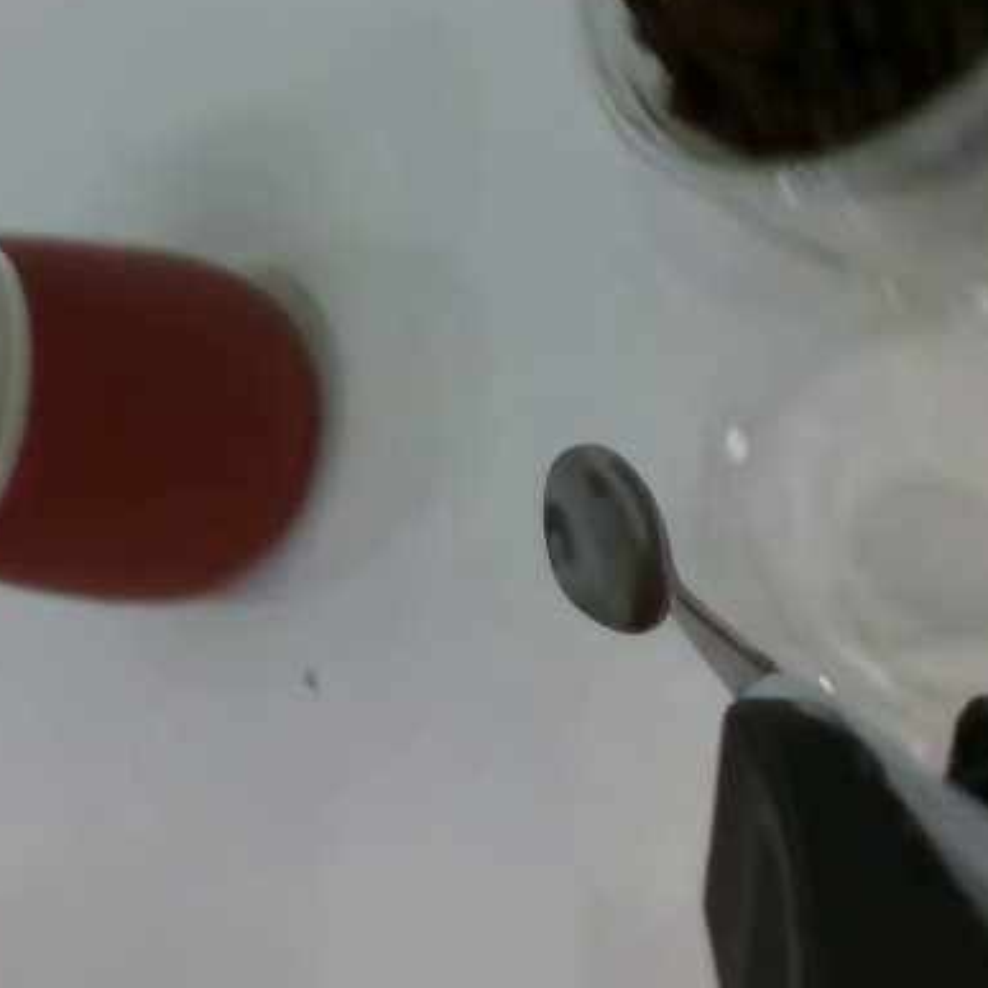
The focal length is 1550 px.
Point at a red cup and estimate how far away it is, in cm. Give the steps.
Location: (98, 412)
Opposite edges: (74, 593), (119, 249)
Apparent size = sqrt((119 - 74)^2 + (593 - 249)^2) = 347 px
Real size ≈ 8.4 cm
Distance = focal length * real size / apparent size = 1550 * 8.4 / 347 = 37.5 cm
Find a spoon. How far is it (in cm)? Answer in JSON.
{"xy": [603, 522], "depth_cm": 20.9}
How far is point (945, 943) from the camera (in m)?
0.089
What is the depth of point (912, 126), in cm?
19.9
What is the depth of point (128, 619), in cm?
44.7
